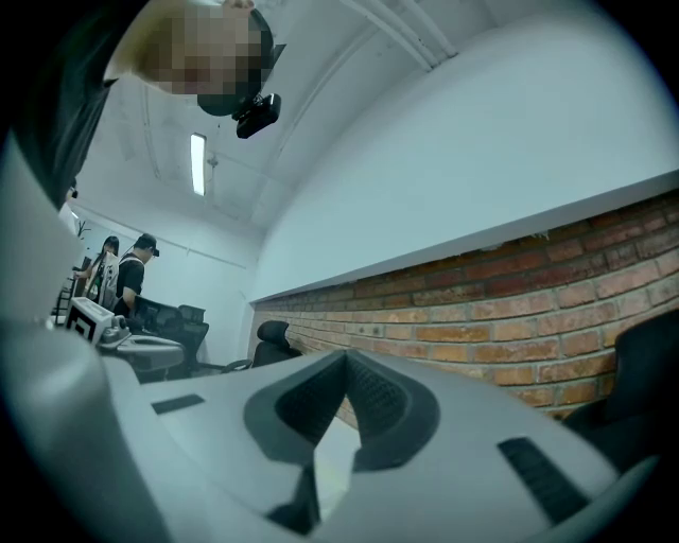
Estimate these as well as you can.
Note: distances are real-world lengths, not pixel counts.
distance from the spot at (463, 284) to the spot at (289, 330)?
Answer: roughly 131.7cm
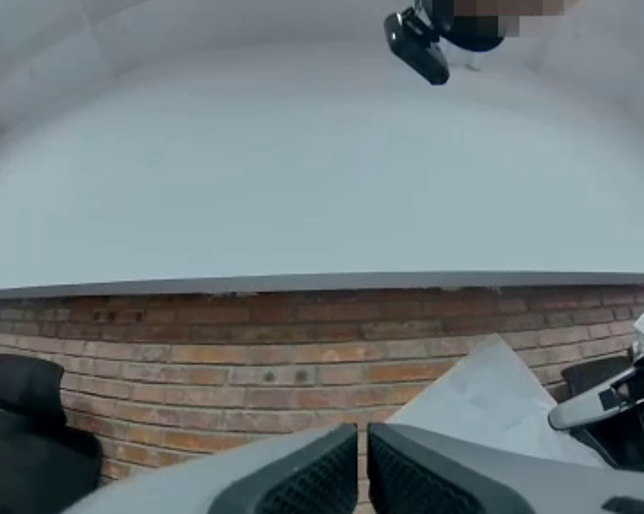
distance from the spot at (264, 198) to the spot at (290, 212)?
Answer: roughly 10.4cm
